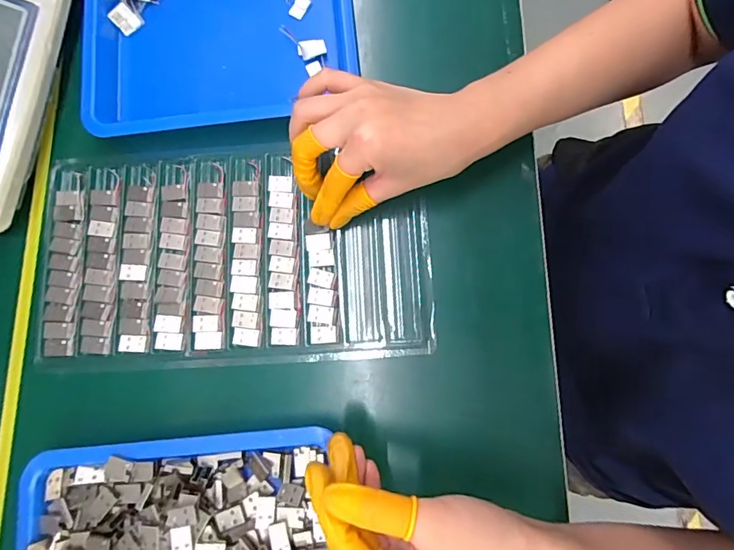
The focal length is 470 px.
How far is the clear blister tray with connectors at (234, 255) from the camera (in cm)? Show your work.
Edge pixels: (43, 258), (429, 255)
Actual span ≈ 29.0 cm
Apparent span = √((429 - 43)² + (258 - 255)²) = 386 px
Distance = focal length · actual span / apparent span = 470 · 29.0 / 386 = 35.3 cm
